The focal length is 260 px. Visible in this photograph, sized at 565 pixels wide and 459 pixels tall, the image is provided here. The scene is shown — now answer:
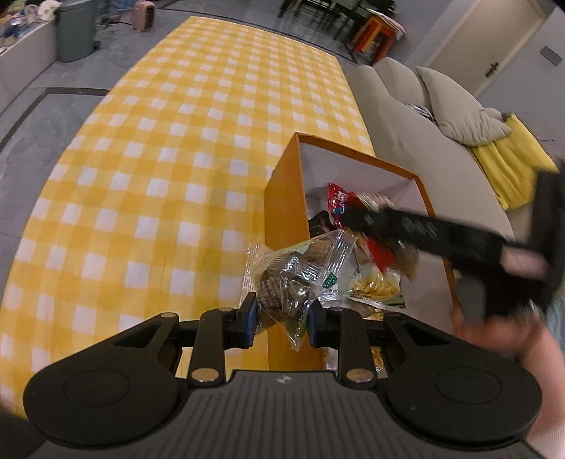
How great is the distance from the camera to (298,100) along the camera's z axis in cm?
54.0

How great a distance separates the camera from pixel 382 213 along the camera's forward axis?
17.1 centimetres

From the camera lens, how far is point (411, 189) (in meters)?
0.367

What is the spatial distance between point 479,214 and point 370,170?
0.576 metres

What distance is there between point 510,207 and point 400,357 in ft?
3.807

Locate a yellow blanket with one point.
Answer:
(509, 165)

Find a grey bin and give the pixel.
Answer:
(73, 28)

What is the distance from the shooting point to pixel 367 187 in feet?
1.250

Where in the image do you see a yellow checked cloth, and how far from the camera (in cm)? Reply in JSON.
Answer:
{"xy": [176, 159], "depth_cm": 34.4}

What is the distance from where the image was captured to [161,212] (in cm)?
29.9

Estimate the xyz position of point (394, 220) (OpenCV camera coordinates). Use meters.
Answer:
(0.072, -0.009, 0.164)

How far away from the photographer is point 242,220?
337mm

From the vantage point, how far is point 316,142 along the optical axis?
0.997ft

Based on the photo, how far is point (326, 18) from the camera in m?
2.665

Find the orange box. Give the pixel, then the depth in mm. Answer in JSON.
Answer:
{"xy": [282, 197], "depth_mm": 293}

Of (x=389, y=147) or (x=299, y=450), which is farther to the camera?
(x=389, y=147)

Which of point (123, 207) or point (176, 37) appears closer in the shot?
point (123, 207)

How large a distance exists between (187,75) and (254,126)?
209mm

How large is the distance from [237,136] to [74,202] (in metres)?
0.273

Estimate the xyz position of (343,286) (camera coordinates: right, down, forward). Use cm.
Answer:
(7.4, 6.6, 32.8)

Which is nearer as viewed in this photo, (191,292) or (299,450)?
(299,450)
